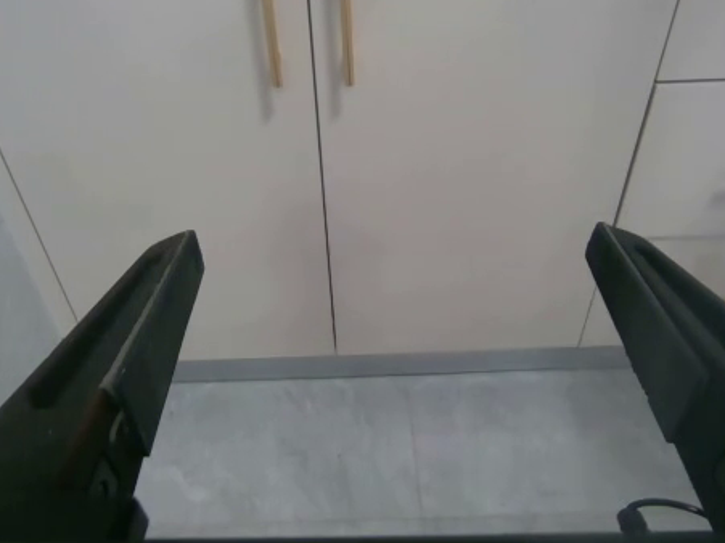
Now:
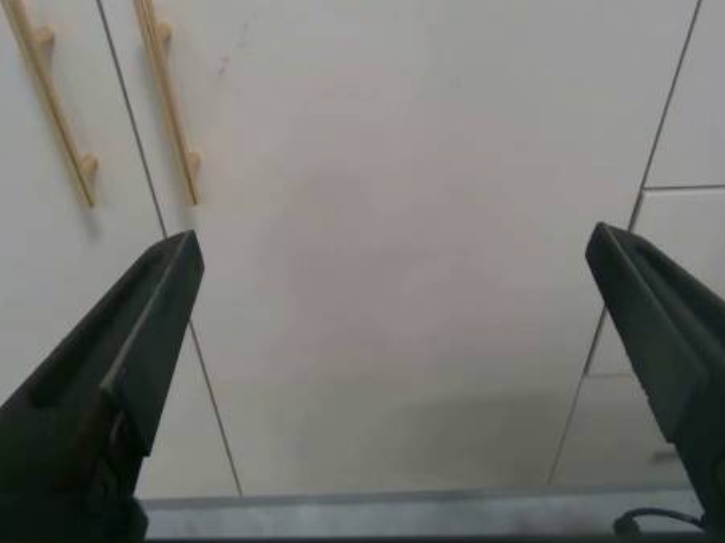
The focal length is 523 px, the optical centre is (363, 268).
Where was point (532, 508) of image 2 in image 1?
[561, 379]
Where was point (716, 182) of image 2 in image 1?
[701, 81]
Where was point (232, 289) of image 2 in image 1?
[363, 162]
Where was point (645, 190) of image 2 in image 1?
[657, 83]
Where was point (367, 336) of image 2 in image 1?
[453, 204]
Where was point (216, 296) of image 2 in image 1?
[351, 168]
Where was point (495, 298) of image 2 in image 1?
[547, 172]
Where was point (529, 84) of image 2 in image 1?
[580, 8]
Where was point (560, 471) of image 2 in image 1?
[586, 334]
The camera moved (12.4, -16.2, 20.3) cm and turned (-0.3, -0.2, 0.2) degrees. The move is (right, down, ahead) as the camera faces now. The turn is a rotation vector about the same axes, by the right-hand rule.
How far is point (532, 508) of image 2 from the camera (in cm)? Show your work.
Match in image 1: (561, 379)
Lens distortion: small
Corrected for the turn = (561, 379) rotated by (0.3, 0.2, -0.2) degrees = (563, 376)
Parallax in y = 376 - 508 = -132 px
Pixels from centre = 376 - 268 = 108 px
Depth = (focal length × move down - pixels from centre × move ahead) / parallax = (523 × (-16.2) - 108 × 20.3) / (-132) = (-8472.6 - 2192.4) / (-132) = -10665 / (-132) = 80.8 cm
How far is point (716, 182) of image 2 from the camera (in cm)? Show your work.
Match in image 1: (701, 81)
Lens distortion: small
Corrected for the turn = (701, 81) rotated by (0.3, 0.2, -0.2) degrees = (704, 76)
Parallax in y = 76 - 182 = -106 px
Pixels from centre = 76 - 268 = -192 px
Depth = (focal length × move down - pixels from centre × move ahead) / parallax = (523 × (-16.2) - (-192) × 20.3) / (-106) = (-8472.6 - (-3897.6)) / (-106) = -4575 / (-106) = 43.2 cm
